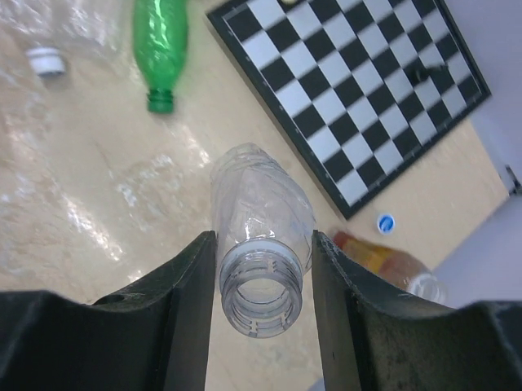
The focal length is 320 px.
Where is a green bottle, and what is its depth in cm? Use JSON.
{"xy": [160, 19], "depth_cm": 32.8}
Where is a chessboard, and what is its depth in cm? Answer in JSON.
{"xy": [367, 81], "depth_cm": 43.1}
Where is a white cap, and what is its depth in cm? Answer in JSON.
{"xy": [46, 61], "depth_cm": 32.5}
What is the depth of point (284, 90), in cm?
40.2
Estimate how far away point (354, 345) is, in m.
0.07
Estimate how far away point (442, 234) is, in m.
0.51
